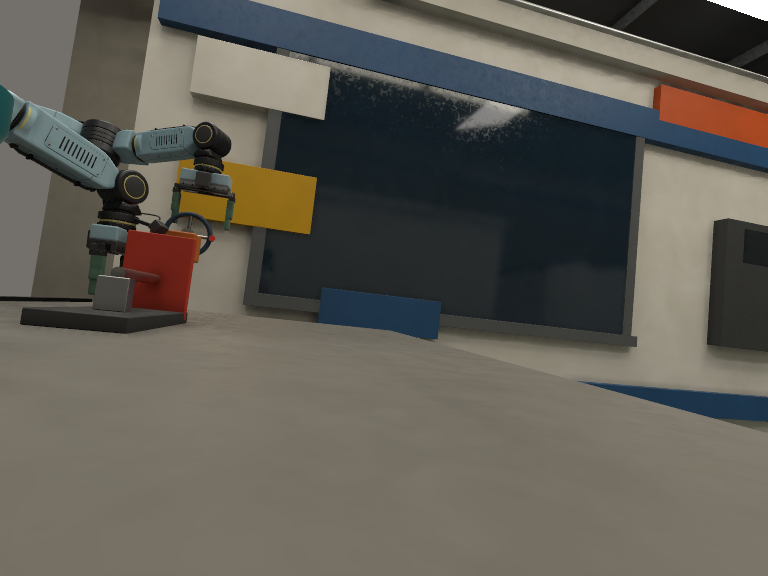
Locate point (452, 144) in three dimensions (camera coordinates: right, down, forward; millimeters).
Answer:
(414, -866, 2400)

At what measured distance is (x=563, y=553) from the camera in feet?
0.376

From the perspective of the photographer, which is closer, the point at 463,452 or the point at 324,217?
the point at 463,452

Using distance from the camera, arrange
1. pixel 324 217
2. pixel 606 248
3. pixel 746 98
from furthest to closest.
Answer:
pixel 746 98 → pixel 606 248 → pixel 324 217

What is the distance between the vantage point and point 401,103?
92.00 inches

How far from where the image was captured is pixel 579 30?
2601mm

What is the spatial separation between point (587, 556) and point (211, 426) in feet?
0.529

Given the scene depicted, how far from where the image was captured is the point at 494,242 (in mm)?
2437

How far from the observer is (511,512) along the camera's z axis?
0.137 metres

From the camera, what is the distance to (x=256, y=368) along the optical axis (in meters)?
0.367

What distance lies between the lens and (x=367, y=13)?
2364 mm

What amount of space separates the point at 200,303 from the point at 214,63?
1270mm

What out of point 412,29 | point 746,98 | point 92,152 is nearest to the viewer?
point 92,152

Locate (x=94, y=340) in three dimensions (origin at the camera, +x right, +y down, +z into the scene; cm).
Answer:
(-31.3, 5.7, 42.9)

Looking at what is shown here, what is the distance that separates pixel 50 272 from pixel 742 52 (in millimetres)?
11449

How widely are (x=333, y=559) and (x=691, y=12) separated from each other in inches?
321.87

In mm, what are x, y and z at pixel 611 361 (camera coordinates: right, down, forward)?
(1517, 490, 2651)

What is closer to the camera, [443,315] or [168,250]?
[168,250]

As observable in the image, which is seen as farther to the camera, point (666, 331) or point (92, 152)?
point (666, 331)

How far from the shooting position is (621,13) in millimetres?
5843

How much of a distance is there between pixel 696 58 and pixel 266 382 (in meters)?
3.774

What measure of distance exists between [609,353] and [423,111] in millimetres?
1975

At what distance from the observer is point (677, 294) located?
9.168ft
